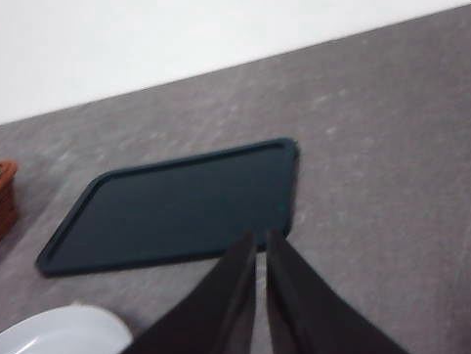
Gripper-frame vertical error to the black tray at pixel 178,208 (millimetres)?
160 mm down.
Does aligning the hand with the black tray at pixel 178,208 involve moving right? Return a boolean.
False
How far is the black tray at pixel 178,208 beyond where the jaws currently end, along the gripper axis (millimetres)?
About 294 mm.
